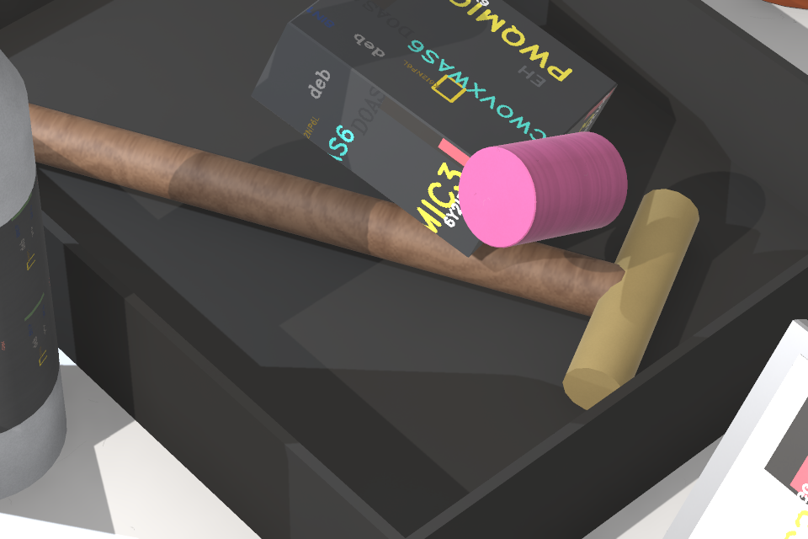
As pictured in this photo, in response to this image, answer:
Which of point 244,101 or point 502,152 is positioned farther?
point 244,101

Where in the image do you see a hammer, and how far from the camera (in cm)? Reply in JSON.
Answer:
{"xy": [403, 239], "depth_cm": 119.2}

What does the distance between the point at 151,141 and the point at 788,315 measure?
0.294 meters

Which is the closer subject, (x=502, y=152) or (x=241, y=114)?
(x=502, y=152)

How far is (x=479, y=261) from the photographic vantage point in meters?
1.185

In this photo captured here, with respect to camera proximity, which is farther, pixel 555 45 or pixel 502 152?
pixel 555 45

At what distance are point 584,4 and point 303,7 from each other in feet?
0.450

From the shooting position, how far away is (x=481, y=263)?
3.886 feet

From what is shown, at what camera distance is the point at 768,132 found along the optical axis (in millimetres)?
1225

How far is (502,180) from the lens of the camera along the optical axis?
110.7 cm

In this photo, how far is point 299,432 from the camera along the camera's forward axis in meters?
1.146

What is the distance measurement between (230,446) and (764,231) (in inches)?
11.00

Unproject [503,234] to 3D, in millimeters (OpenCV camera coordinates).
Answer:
(40, -14, 1111)

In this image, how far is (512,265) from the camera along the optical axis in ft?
3.874

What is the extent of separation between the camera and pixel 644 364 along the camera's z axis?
1174 millimetres

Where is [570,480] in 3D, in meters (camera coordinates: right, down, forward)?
(0.064, 0.082, 1.076)

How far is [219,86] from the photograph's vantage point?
4.220ft

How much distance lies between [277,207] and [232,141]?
68 millimetres
